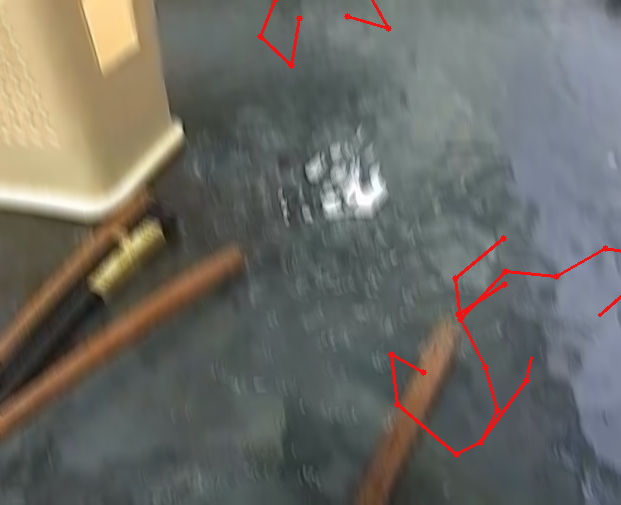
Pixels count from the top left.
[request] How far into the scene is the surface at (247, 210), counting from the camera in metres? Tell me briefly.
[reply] Approximately 0.216 metres.
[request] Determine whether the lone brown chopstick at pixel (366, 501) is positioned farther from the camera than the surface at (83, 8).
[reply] Nope
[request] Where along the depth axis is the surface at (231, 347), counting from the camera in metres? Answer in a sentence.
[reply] The camera is 0.172 metres from the surface at (231, 347).
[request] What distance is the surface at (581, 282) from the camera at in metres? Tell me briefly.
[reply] Maybe 0.182 metres.
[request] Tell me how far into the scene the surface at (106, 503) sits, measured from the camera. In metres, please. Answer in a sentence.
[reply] Its depth is about 0.140 metres.
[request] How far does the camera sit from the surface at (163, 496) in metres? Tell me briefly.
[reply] Approximately 0.140 metres.
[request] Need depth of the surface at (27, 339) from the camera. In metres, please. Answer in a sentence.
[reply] It's roughly 0.176 metres from the lens.
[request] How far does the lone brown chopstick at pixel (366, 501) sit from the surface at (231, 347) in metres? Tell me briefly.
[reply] Around 0.063 metres.
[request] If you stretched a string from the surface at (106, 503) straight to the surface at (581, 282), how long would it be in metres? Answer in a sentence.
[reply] I get 0.162 metres.
